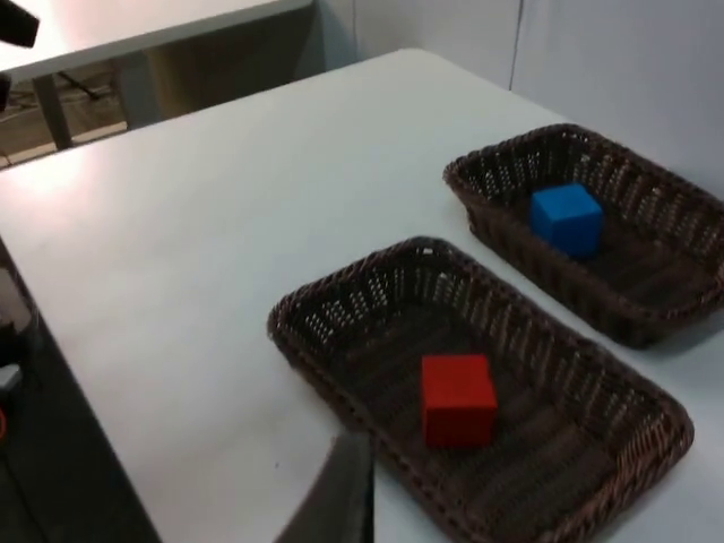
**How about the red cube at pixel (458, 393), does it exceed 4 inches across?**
No.

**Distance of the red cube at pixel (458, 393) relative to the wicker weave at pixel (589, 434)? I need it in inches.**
4.5 inches.

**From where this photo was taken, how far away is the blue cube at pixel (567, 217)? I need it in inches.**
25.5 inches.

